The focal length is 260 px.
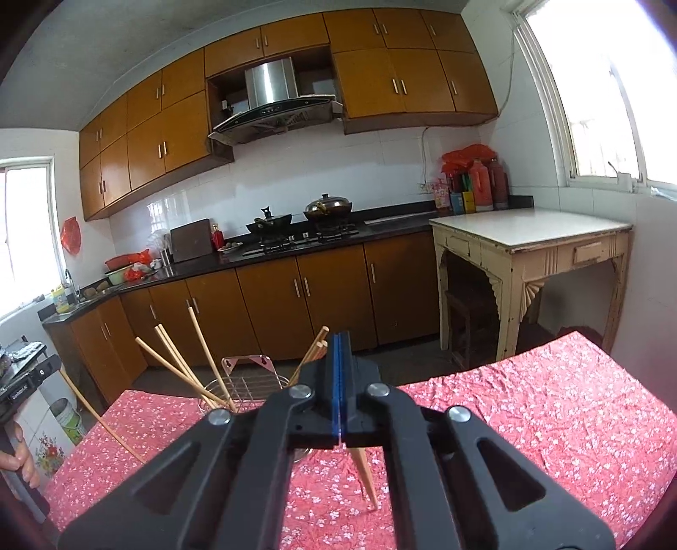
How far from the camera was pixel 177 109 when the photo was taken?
1277 mm

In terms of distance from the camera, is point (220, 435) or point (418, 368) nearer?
point (220, 435)

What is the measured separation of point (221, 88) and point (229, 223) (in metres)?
1.085

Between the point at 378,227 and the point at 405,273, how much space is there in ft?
1.059

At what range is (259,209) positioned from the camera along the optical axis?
183.5 centimetres

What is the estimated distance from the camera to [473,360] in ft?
3.560

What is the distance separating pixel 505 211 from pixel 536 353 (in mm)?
1051

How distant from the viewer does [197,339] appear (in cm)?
153.4

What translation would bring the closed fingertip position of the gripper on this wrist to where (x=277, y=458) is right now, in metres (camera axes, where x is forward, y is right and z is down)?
(-0.077, -0.016, 0.009)

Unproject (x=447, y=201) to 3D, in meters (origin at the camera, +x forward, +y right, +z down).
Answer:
(1.692, 0.787, -0.533)

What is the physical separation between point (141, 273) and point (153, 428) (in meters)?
1.891

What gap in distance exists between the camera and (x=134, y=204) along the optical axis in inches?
71.21

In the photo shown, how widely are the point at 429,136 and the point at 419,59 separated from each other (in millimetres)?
620

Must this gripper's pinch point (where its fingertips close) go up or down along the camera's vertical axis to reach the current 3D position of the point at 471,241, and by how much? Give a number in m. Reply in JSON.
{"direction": "up", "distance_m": 0.157}

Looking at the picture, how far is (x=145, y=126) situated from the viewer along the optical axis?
129.5 cm

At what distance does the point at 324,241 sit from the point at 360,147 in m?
0.838

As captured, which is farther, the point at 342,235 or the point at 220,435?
the point at 342,235

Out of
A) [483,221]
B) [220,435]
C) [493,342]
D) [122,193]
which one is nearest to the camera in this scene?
[220,435]

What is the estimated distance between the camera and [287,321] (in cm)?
148.6

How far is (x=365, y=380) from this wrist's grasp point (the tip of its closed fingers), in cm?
4.1

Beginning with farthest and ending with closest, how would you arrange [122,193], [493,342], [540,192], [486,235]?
[122,193] → [540,192] → [493,342] → [486,235]

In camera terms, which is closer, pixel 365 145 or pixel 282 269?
pixel 282 269

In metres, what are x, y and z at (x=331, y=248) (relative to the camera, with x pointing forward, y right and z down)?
(1.361, -0.033, -0.142)

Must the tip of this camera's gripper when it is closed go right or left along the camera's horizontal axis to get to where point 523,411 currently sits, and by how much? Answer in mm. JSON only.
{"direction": "right", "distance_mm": 298}

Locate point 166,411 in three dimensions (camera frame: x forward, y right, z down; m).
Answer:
(0.426, -0.377, 0.300)

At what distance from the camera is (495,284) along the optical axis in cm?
70.3

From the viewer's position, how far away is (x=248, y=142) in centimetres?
169.4
